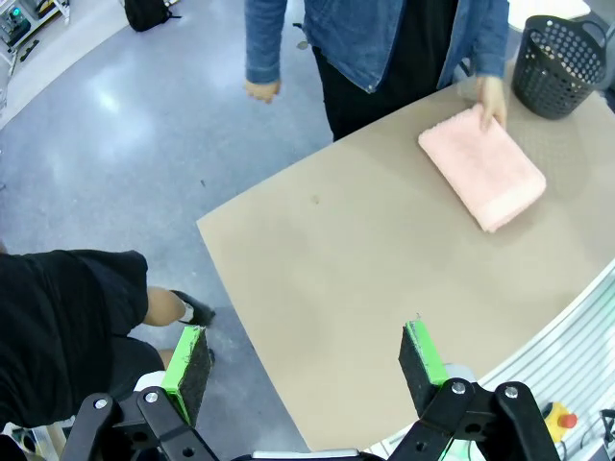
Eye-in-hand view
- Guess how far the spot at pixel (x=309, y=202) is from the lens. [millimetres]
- Around 744 millimetres.
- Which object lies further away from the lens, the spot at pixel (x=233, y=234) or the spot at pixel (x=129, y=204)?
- The spot at pixel (x=129, y=204).
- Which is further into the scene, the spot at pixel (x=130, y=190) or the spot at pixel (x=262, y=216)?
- The spot at pixel (x=130, y=190).
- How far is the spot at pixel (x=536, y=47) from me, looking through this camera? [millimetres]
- Around 573 millimetres.
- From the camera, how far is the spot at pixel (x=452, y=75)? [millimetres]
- Around 760 millimetres.
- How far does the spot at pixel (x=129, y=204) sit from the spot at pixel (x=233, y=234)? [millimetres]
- Around 1457 millimetres.
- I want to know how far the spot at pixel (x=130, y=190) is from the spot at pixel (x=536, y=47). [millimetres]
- Around 2072 millimetres.
